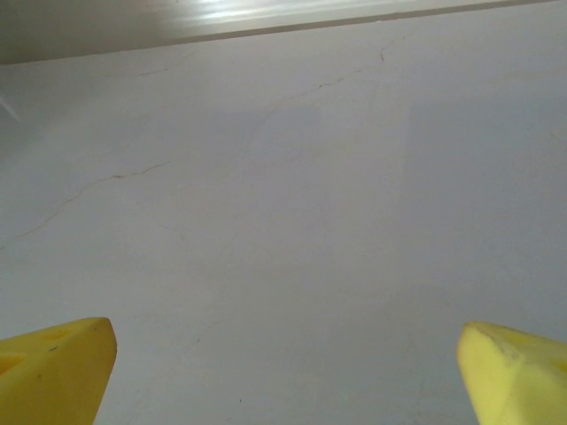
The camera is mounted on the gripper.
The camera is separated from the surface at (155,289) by 20.2 centimetres.
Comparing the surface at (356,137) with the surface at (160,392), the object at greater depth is the surface at (356,137).
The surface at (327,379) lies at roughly 15.4 centimetres from the camera.
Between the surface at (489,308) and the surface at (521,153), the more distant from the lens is the surface at (521,153).
